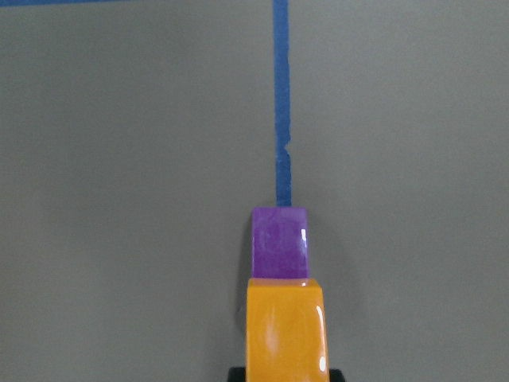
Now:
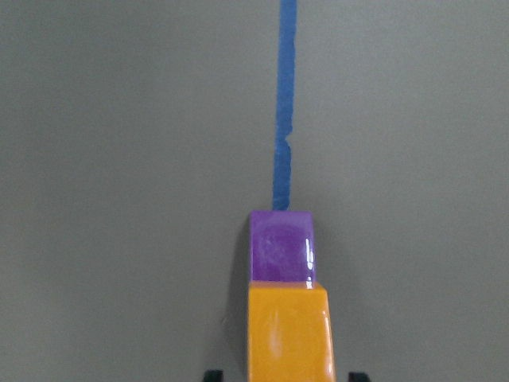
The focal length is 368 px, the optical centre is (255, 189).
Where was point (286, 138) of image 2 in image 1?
[286, 146]
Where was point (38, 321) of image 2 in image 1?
[83, 316]
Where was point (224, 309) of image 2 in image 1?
[239, 300]
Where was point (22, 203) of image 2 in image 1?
[62, 217]
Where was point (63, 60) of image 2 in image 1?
[86, 90]
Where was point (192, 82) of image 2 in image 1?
[199, 102]
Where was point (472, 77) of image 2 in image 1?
[456, 79]
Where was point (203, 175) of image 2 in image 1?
[214, 184]
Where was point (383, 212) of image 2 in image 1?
[376, 209]
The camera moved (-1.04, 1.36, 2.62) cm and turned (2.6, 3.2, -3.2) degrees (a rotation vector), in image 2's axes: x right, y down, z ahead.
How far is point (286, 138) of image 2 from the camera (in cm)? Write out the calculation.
Same point in image 1: (286, 146)
Lens distortion: small
Without the rotation = (286, 146) rotated by (-2.6, -3.2, 3.2) degrees = (267, 164)
Parallax in y = 164 - 138 = 26 px
Pixels from centre = 164 - 189 = -25 px
Depth = (focal length * move down - pixels from centre * move ahead) / parallax = (368 * 1.36 - (-25) * 2.62) / 26 = (500.48 - (-65.5)) / 26 = 565.98 / 26 = 21.8 cm
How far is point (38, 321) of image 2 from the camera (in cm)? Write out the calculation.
Same point in image 1: (83, 316)
Lens distortion: small
Without the rotation = (83, 316) rotated by (-2.6, -3.2, 3.2) degrees = (46, 328)
Parallax in x = 46 - 38 = 8 px, too small to triangulate
Estimated depth ~ 19.9 cm
